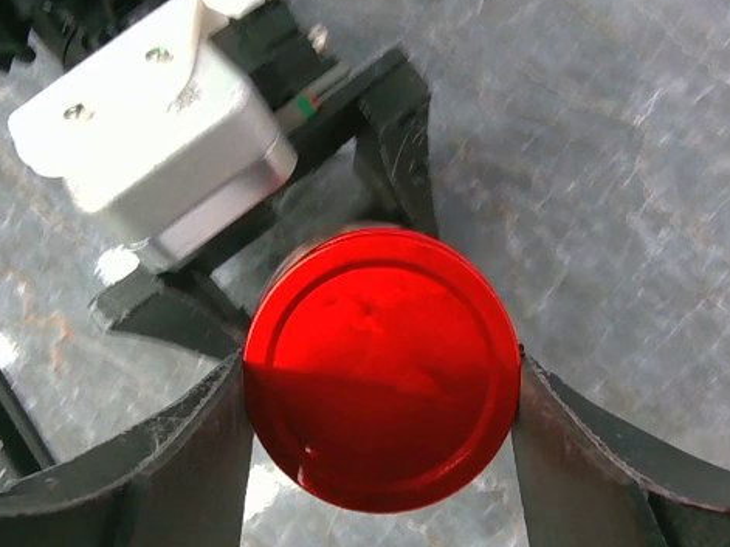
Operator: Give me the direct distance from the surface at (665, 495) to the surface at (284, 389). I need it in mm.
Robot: Estimated: 88 mm.
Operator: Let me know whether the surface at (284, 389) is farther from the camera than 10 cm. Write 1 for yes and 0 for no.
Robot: 1
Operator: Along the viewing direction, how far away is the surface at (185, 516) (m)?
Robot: 0.093 m, roughly.
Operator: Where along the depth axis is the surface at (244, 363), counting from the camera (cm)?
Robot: Around 14.0 cm.
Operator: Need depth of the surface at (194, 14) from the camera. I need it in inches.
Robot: It's 5.0 in away.
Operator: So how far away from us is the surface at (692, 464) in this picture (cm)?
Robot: 8.5 cm from the camera.
